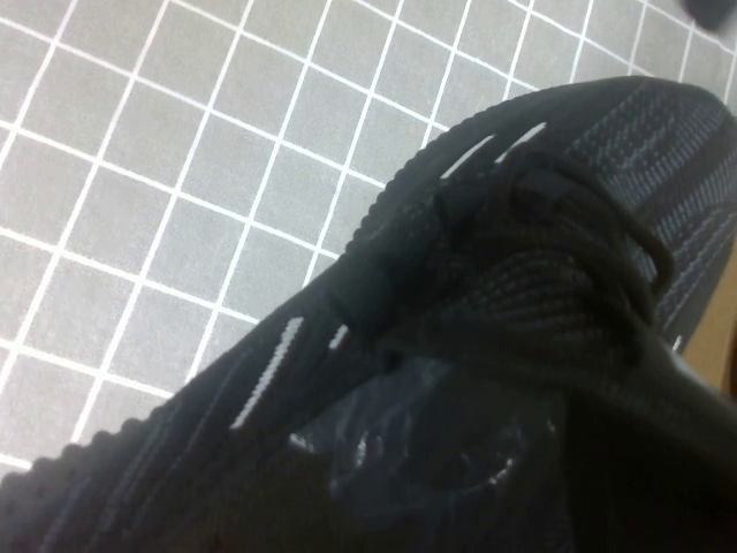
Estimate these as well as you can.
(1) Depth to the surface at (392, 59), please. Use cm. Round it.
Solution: That's 41 cm.
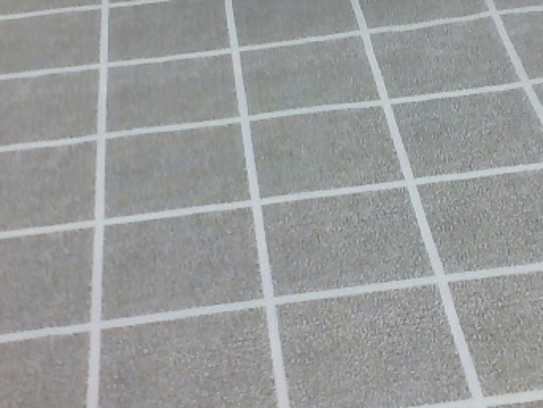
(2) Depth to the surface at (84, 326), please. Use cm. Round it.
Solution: That's 27 cm.
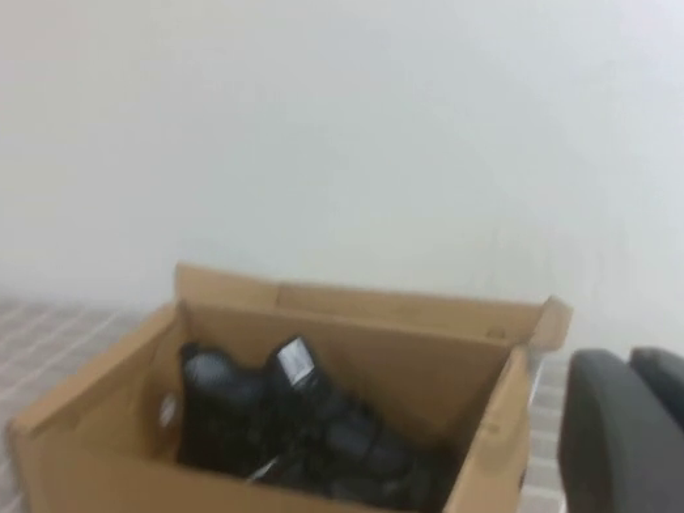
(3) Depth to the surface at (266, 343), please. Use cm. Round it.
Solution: That's 69 cm.
